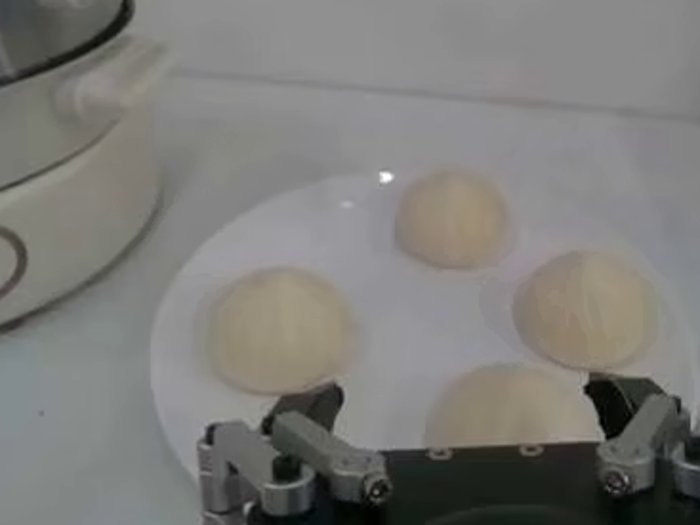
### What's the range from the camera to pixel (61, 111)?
37.3 centimeters.

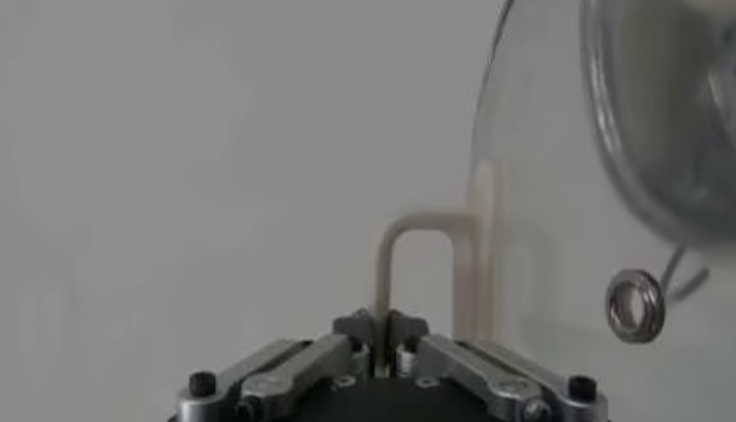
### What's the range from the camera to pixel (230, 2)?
50.8 centimeters.

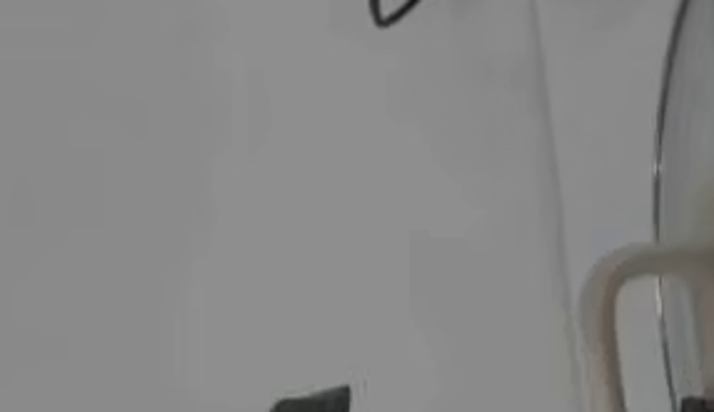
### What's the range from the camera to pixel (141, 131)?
61.4 centimeters.

